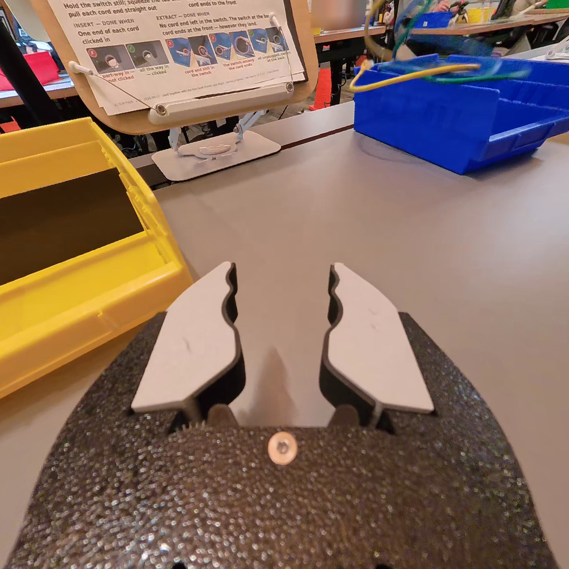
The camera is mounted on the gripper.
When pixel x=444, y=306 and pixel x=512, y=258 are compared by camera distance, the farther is pixel x=512, y=258.
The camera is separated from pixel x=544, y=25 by two hundred seventy centimetres.
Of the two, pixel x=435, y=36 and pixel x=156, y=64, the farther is pixel x=435, y=36.
